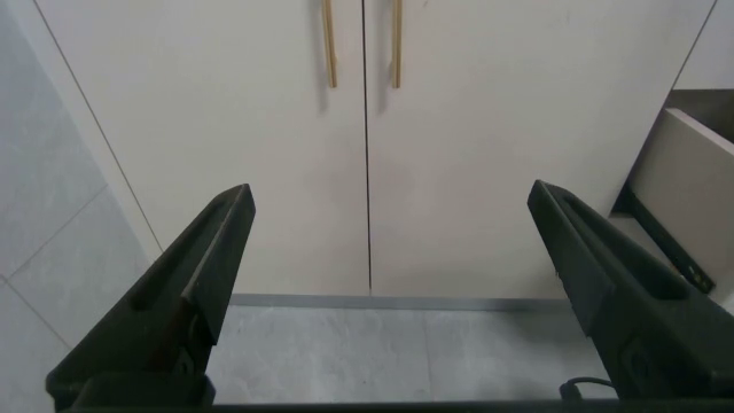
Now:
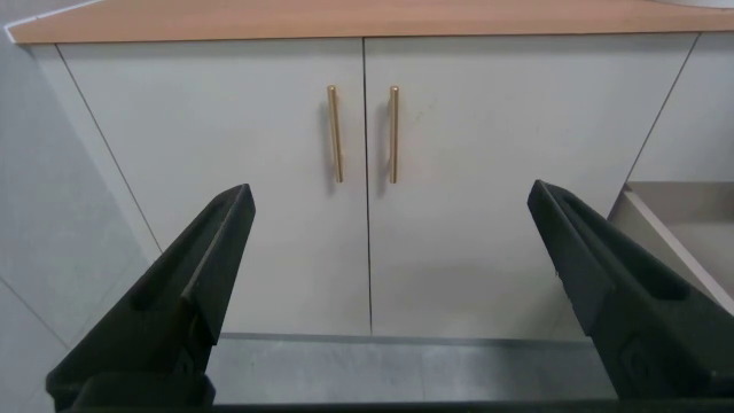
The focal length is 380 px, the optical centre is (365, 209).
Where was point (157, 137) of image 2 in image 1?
[118, 32]
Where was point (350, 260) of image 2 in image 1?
[346, 199]
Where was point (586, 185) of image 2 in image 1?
[622, 96]
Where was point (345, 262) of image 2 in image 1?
[341, 201]
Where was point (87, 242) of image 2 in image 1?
[38, 161]
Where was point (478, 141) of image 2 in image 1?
[497, 36]
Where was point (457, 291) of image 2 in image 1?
[467, 240]
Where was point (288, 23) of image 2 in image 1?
out of view
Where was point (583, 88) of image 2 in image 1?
out of view
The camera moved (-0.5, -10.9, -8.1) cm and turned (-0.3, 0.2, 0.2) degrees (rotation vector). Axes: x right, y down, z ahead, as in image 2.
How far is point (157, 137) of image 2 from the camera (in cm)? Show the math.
Match in image 1: (118, 32)
Lens distortion: small
With the camera's turn undone = (118, 32) rotated by (0.3, -0.2, -0.2) degrees = (115, 30)
Parallax in y = 30 − 137 = -107 px
Pixels from centre = 30 − 209 = -179 px
Depth = (focal length × move down − pixels from centre × move ahead) / parallax = (380 × (-10.9) − (-179) × (-8.1)) / (-107) = (-4142 − 1449.9) / (-107) = -5591.9 / (-107) = 52.3 cm
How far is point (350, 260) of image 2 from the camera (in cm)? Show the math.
Match in image 1: (346, 199)
Lens distortion: small
With the camera's turn undone = (346, 199) rotated by (0.3, -0.2, -0.2) degrees = (345, 197)
Parallax in y = 197 − 260 = -63 px
Pixels from centre = 197 − 209 = -12 px
Depth = (focal length × move down − pixels from centre × move ahead) / parallax = (380 × (-10.9) − (-12) × (-8.1)) / (-63) = (-4142 − 97.2) / (-63) = -4239.2 / (-63) = 67.3 cm
